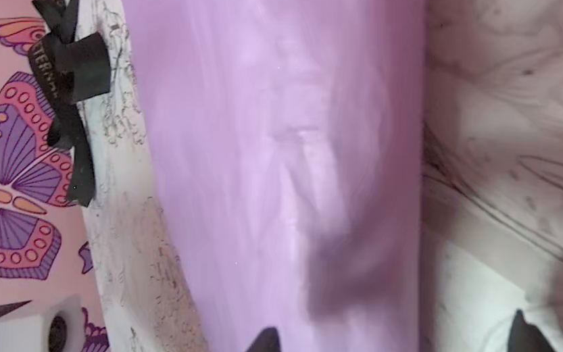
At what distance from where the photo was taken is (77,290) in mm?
769

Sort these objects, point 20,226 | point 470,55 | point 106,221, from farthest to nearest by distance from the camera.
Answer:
point 20,226 → point 106,221 → point 470,55

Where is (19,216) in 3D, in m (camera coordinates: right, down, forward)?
(-0.336, 0.041, 0.737)

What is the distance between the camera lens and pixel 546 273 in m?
0.093

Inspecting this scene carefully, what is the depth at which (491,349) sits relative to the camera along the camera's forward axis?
114 mm

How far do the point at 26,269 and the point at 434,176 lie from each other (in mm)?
733

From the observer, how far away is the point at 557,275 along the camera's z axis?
91mm

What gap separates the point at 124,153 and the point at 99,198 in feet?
0.529

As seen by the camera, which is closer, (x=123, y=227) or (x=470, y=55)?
(x=470, y=55)

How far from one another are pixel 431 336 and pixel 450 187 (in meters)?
0.045

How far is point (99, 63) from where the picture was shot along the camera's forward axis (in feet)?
1.318

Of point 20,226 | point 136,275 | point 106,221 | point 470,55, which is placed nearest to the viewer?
point 470,55

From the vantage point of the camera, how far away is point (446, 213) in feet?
0.376

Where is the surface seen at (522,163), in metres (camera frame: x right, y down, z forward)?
(0.052, -0.002, 0.091)

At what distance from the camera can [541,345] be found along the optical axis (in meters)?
0.081

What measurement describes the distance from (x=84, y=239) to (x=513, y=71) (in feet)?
2.496

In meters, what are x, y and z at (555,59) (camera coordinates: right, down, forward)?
(0.053, -0.021, 0.078)

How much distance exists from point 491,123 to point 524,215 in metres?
0.020

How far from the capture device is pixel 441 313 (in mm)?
126

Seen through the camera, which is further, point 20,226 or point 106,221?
point 20,226

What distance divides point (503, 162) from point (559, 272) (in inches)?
0.96

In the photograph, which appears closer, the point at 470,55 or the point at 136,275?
the point at 470,55

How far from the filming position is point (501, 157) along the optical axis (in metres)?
0.095
